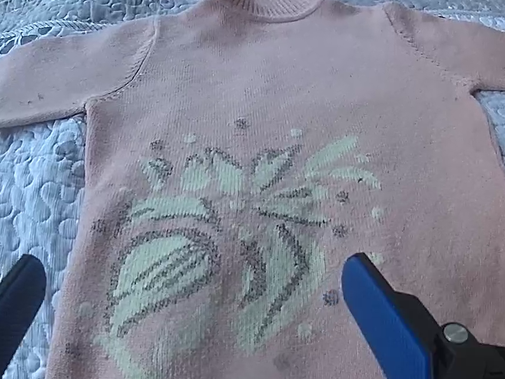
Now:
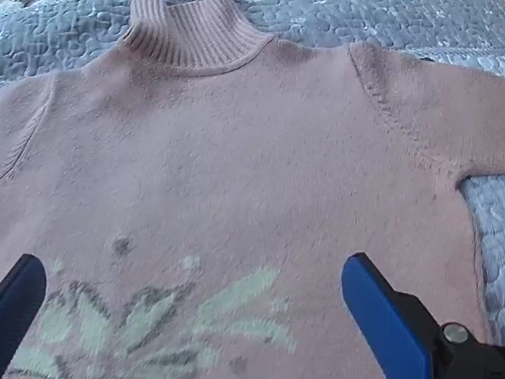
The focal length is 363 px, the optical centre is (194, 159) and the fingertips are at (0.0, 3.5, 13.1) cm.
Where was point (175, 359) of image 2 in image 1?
[297, 194]
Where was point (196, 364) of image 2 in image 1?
[312, 197]
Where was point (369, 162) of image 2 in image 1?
[408, 76]
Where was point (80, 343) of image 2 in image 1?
[221, 187]
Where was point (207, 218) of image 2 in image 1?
[300, 107]
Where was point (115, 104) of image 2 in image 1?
[212, 38]
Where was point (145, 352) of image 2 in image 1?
[274, 189]
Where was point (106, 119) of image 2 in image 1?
[207, 48]
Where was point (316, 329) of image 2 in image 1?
[391, 174]
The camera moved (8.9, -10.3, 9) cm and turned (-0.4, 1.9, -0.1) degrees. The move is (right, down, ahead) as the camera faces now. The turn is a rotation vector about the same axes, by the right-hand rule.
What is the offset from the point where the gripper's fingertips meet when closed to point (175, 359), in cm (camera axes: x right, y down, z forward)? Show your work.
Same point in image 1: (297, 194)
Lens distortion: too large to triangulate
Estimated depth ~ 21.1 cm
Right of the camera ~ -1.2 cm
Down from the camera ~ 13.1 cm
Offset = (right, down, depth) - fingertips = (-1.2, 13.1, 21.1) - (0.0, 3.5, 13.1) = (-1.2, 9.6, 8.0) cm
Between the fingers? no
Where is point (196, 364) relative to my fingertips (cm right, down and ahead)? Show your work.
Same point in image 1: (312, 197)
Lens distortion: too large to triangulate
Estimated depth ~ 20.9 cm
Right of the camera ~ 0.1 cm
Down from the camera ~ 13.3 cm
Offset = (right, down, depth) - fingertips = (0.1, 13.3, 20.9) - (0.0, 3.5, 13.1) = (0.1, 9.8, 7.8) cm
Between the fingers? no
